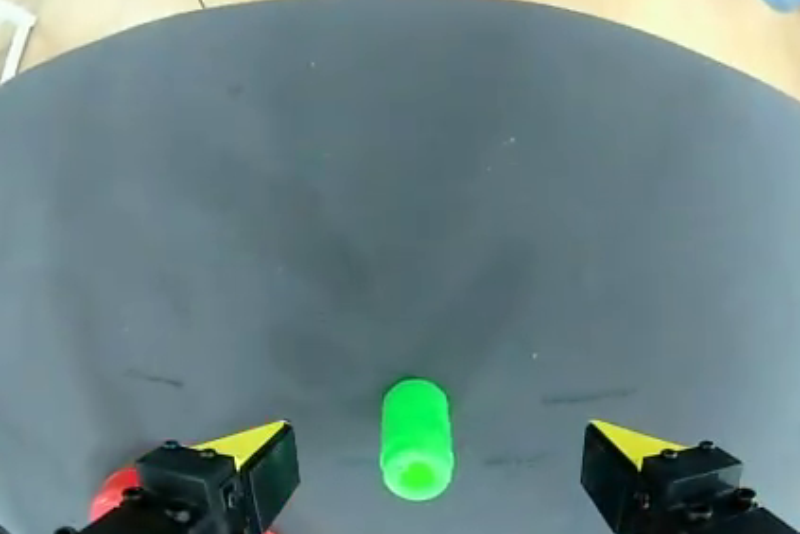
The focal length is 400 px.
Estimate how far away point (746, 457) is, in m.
0.198
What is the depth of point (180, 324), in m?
0.156
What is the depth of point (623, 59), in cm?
15.7
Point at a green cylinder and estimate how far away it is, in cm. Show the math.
Location: (415, 425)
Edges: (382, 440), (451, 440)
Apparent size = 451 - 382 = 69 px
Real size ~ 2.3 cm
Distance = focal length * real size / apparent size = 400 * 2.3 / 69 = 13.3 cm
